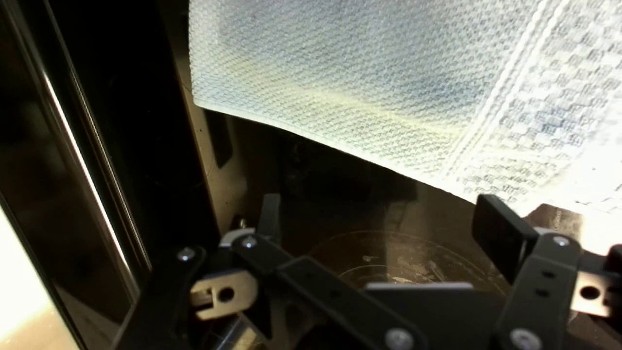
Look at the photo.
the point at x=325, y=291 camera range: 3 inches.
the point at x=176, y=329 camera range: 3 inches.
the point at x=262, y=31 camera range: 10 inches.
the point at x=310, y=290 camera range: 3 inches.
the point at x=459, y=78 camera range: 9 inches.
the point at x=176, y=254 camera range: 4 inches.
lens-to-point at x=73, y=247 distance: 18 inches.
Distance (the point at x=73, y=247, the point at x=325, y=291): 19 inches.
